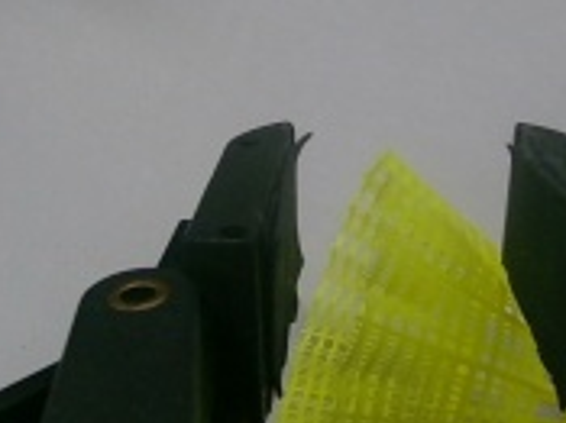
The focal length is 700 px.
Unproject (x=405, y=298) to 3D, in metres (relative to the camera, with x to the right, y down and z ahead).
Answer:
(0.016, 0.011, 0.090)

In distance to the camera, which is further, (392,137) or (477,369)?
(392,137)

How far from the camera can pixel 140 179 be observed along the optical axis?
0.649 ft

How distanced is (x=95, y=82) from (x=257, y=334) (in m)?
0.171

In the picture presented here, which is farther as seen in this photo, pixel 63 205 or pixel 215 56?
pixel 215 56

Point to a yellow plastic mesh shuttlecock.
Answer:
(415, 372)

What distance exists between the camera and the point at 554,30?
24.4 centimetres

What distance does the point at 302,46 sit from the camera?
0.240m

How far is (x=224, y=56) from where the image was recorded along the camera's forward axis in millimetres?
237

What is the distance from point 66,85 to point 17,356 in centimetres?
10.0

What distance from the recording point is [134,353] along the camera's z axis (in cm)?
6.4

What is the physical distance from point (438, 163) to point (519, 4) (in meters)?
0.098

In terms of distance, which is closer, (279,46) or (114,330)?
(114,330)

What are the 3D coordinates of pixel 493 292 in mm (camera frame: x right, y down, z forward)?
(29, 11, 95)

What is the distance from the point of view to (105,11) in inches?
10.17

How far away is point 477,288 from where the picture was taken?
94mm

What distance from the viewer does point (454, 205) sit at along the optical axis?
0.188 metres

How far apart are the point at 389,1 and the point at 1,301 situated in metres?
0.172
